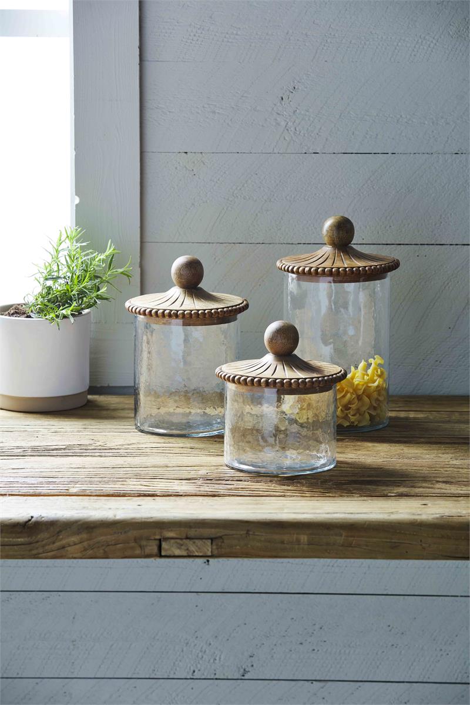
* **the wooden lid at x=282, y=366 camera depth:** 1.5 m
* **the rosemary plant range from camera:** 1.7 m
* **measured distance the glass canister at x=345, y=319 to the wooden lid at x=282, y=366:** 0.2 m
